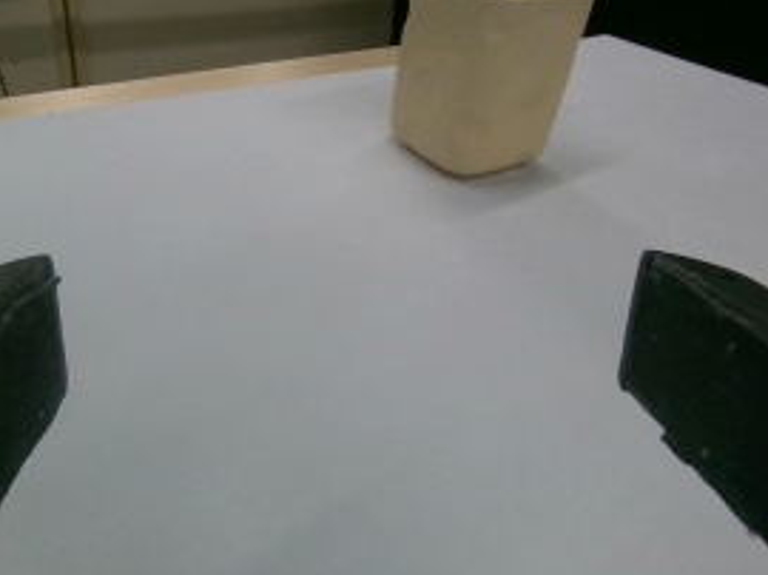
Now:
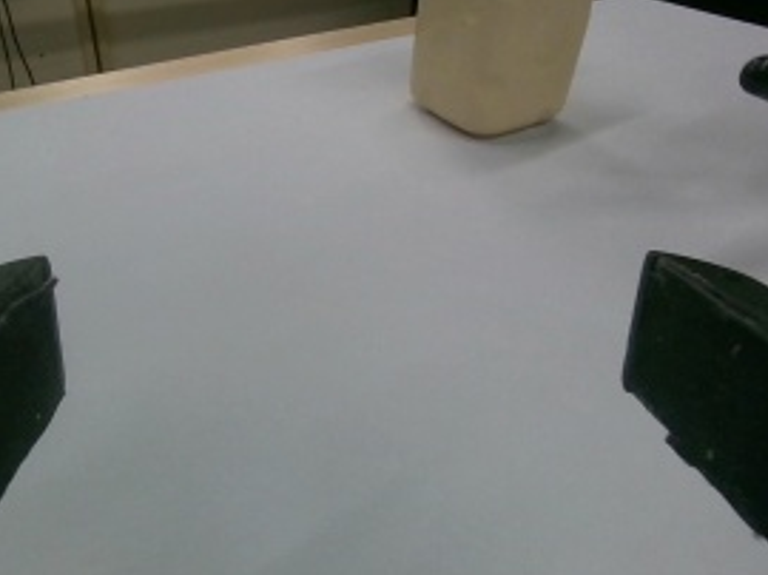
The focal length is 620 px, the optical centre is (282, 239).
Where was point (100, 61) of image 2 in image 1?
[76, 72]
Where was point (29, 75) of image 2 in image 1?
[2, 84]
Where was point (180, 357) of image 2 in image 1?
[138, 408]
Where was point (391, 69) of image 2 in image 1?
[370, 101]
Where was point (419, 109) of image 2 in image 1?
[398, 145]
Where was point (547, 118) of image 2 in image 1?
[527, 160]
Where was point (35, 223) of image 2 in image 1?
out of view
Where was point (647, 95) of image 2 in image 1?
[625, 140]
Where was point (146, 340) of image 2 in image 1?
[102, 387]
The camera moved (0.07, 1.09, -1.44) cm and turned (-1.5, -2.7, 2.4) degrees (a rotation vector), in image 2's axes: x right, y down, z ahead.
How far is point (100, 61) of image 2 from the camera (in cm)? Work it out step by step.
Same point in image 1: (76, 72)
Lens distortion: small
With the camera's turn undone = (76, 72) rotated by (1.5, 2.7, -2.4) degrees = (100, 65)
Parallax in y = 65 - 61 = 4 px, too small to triangulate
Depth: about 153.3 cm
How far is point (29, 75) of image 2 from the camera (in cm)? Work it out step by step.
Same point in image 1: (2, 84)
Lens distortion: small
With the camera's turn undone = (2, 84) rotated by (1.5, 2.7, -2.4) degrees = (28, 81)
Parallax in y = 81 - 75 = 6 px, too small to triangulate
Depth: about 144.2 cm
